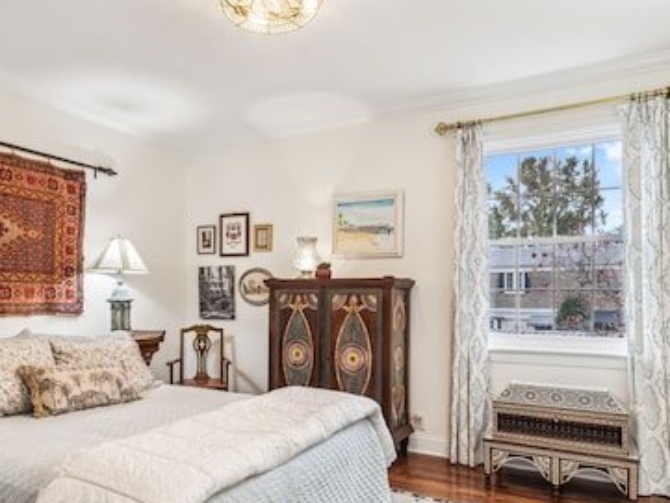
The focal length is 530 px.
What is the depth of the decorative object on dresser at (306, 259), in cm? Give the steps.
Edges: (307, 236), (307, 277)
Real size ≈ 33.1 cm
Size in pixels = 277 - 236 = 41 px
Depth = focal length · real size / size in pixels = 530 · 33.1 / 41 = 427.9 cm
